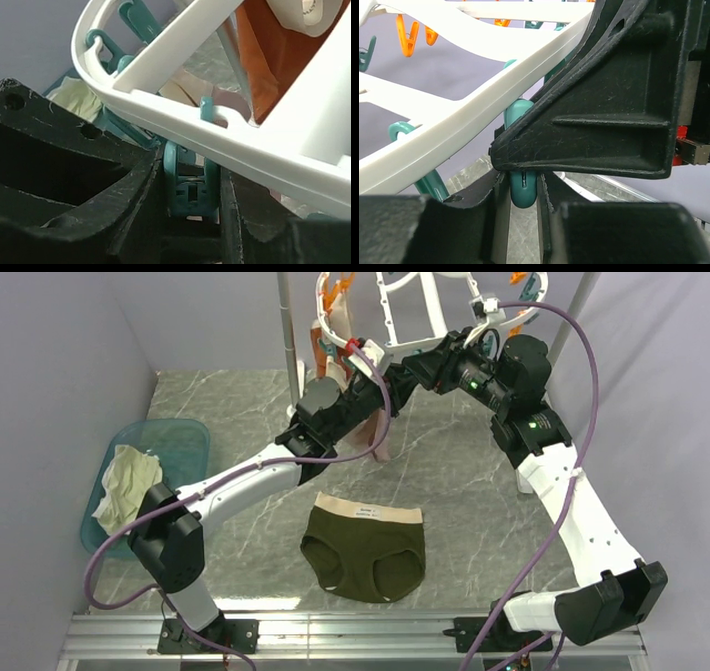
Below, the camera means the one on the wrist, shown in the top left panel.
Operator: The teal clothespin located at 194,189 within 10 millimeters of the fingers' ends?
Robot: no
